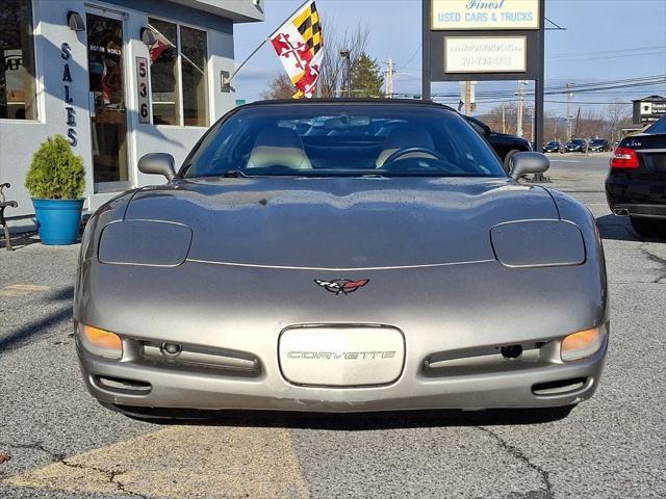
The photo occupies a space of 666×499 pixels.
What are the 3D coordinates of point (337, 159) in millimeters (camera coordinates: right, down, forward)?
(23, -448, 3857)

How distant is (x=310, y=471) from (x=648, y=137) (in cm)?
651

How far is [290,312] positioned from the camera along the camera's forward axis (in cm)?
229

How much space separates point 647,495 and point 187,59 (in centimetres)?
1298

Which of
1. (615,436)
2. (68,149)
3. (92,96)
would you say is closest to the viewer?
(615,436)

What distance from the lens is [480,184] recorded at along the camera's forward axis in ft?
10.5

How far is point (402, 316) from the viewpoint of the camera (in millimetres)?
2287

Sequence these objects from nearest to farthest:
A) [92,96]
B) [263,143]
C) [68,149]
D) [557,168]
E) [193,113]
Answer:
[263,143]
[68,149]
[92,96]
[193,113]
[557,168]

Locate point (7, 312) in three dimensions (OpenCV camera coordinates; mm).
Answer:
(-2117, 410, 5047)

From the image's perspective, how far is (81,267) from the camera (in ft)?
8.55

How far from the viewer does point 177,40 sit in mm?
13875

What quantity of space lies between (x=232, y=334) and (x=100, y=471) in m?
0.72

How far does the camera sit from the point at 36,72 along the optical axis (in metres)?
10.2

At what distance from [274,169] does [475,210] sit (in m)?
1.16

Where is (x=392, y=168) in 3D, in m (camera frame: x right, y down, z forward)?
(0.28, -0.38, 3.65)

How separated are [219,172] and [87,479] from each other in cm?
159

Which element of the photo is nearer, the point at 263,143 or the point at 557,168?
the point at 263,143

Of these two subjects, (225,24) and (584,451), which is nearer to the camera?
(584,451)

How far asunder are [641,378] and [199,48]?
12.6 m

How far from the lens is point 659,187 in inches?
302

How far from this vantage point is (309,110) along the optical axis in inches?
160

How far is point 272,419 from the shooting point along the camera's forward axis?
2.96 meters
